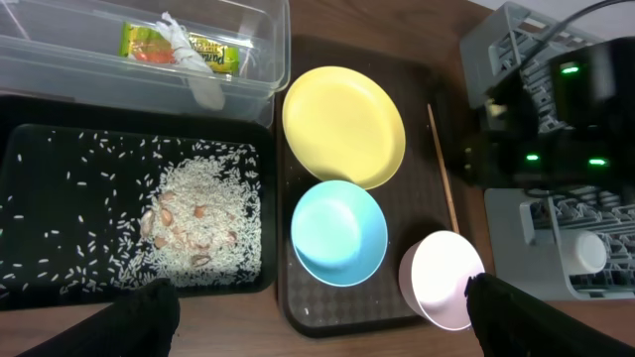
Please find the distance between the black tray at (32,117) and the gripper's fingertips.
369 millimeters away.
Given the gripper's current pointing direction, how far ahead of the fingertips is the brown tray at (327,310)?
The brown tray at (327,310): 201 millimeters.
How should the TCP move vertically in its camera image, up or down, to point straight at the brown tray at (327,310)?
Go down.
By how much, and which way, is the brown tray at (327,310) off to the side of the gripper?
For the brown tray at (327,310): 9 millimeters to the right.
